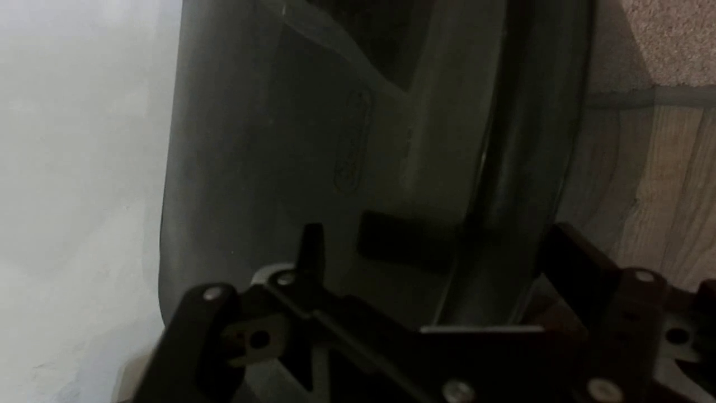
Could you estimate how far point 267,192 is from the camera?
20.8 centimetres

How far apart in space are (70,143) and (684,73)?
72.1cm

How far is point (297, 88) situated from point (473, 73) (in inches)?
3.30

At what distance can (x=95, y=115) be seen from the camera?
364mm

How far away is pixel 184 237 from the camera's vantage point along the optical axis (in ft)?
0.905

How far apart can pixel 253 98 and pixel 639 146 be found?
575 millimetres

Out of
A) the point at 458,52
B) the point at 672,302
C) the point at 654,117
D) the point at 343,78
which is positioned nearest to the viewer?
the point at 672,302

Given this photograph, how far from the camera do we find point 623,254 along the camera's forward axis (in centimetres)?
60.3

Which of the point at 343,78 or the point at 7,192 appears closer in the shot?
the point at 343,78

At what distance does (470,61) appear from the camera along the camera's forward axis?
139 mm

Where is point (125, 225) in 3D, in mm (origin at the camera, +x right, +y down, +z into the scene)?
(-228, 22, 399)

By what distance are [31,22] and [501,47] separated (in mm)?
370

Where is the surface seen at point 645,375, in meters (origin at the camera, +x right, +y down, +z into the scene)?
(0.050, 0.031, 0.073)

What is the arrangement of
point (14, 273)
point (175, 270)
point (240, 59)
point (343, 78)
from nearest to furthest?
point (343, 78), point (240, 59), point (175, 270), point (14, 273)

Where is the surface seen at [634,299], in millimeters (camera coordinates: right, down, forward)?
(68, 24, 102)

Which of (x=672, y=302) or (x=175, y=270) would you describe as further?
(x=175, y=270)

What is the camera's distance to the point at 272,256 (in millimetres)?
208

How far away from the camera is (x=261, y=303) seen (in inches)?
4.40

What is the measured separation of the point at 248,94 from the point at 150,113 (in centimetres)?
23.3

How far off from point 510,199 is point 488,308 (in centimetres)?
4.2

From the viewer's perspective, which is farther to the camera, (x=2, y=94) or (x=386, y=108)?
(x=2, y=94)

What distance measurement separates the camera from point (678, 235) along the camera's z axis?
22.20 inches

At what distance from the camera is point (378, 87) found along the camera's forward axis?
0.161 m
